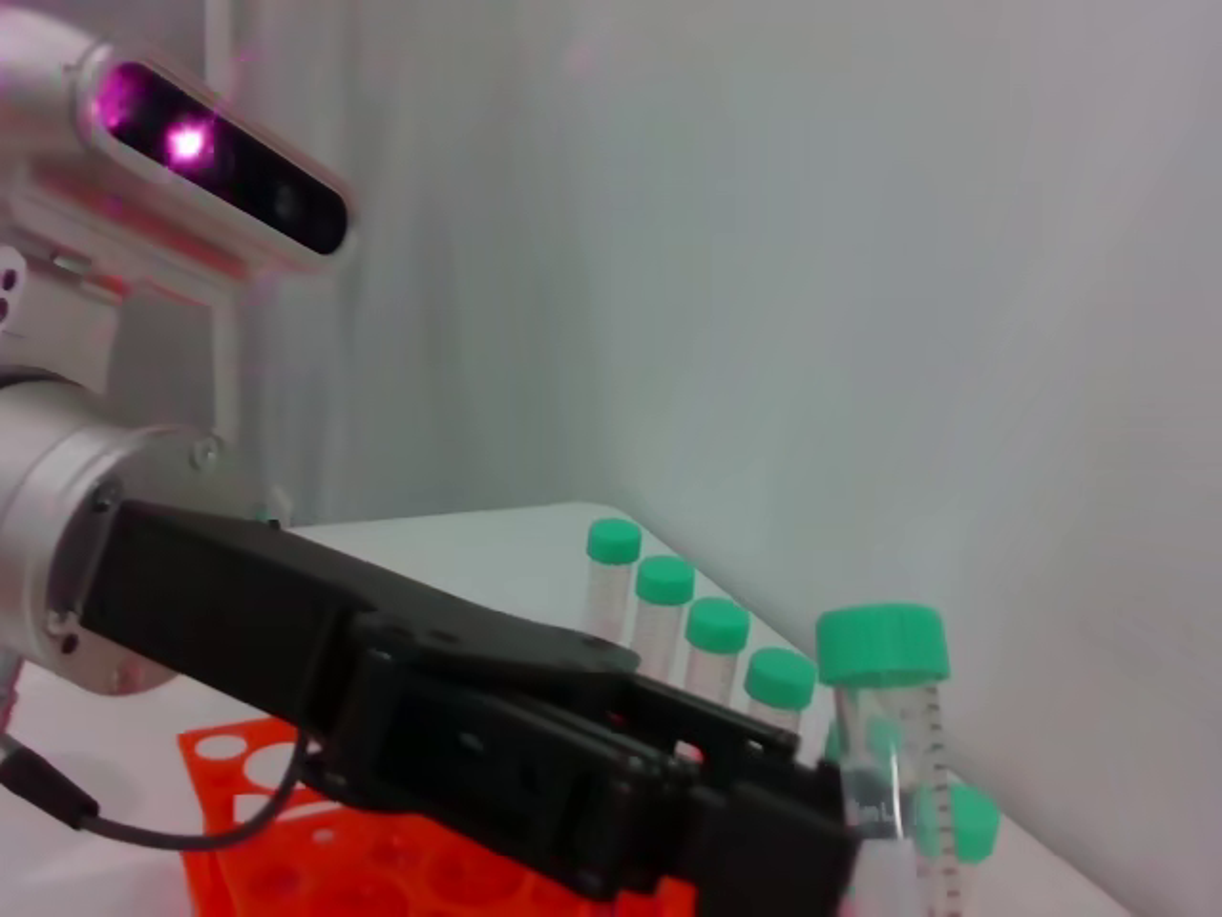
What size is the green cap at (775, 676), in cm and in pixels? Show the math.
True size: about 2.0 cm
Edge pixels: (750, 670), (814, 686)
Apparent size = sqrt((814 - 750)^2 + (686 - 670)^2) = 66 px
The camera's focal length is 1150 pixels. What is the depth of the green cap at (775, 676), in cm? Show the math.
Depth = focal length * true size / apparent size = 1150 * 2.0 / 66 = 34.8 cm
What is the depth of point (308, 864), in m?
0.357
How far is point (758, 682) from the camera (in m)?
0.358
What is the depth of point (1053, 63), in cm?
46.7
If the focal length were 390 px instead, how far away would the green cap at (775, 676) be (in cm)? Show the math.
Depth = focal length * true size / apparent size = 390 * 2.0 / 66 = 11.8 cm
